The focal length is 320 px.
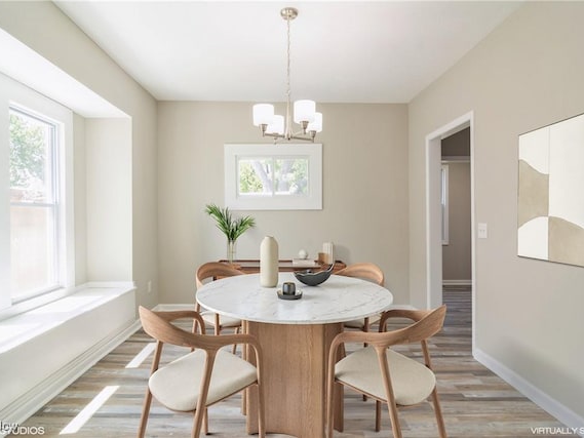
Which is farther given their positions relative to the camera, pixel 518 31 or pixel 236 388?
pixel 518 31

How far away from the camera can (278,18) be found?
229 centimetres

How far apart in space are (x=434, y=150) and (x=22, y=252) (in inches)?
158

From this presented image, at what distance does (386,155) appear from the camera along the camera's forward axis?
4139 mm

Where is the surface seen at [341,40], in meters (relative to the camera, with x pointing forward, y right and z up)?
(2.58, 0.39, 1.42)

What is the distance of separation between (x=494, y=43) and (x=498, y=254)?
1.62 metres

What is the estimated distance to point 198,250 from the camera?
13.3 ft

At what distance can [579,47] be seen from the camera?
1794 millimetres

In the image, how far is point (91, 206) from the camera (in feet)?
10.8

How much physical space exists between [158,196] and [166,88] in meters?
1.28

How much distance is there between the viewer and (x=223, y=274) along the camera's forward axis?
2621mm

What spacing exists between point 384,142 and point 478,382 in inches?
110

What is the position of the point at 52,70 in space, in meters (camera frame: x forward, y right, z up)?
(2.20, -1.64, 1.02)

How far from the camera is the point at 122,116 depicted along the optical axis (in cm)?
324

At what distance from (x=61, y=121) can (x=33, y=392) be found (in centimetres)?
221

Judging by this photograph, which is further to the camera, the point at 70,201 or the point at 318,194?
the point at 318,194

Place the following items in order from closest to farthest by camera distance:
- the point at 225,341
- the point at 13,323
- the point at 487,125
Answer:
the point at 225,341 < the point at 13,323 < the point at 487,125

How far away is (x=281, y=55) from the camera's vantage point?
2827 millimetres

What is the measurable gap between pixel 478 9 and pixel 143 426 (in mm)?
3183

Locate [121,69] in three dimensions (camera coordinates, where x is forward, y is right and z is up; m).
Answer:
(3.08, -1.64, 1.44)

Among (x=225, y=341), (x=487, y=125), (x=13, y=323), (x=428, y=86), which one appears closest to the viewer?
(x=225, y=341)

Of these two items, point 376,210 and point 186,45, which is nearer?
point 186,45

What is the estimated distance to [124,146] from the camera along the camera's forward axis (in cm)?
330
